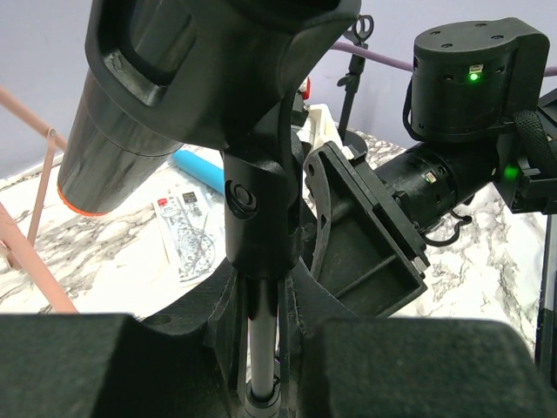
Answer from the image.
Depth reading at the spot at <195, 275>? 42cm
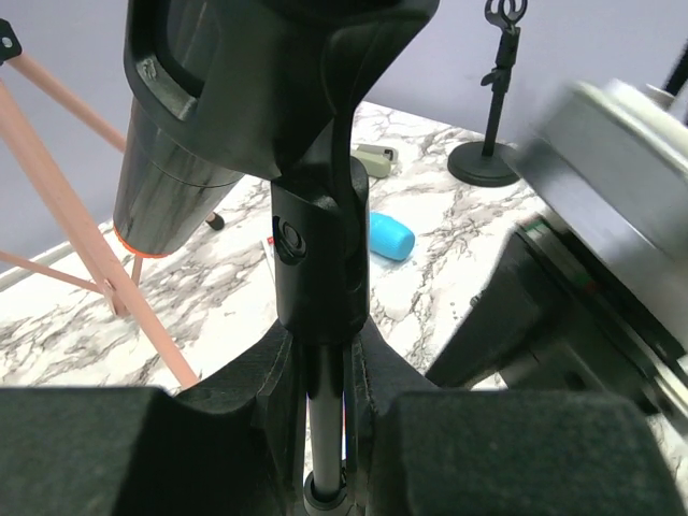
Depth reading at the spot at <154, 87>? 8cm
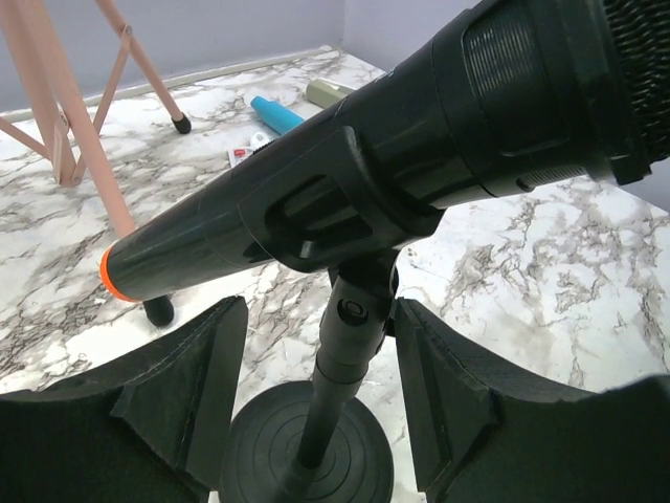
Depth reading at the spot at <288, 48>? 78cm
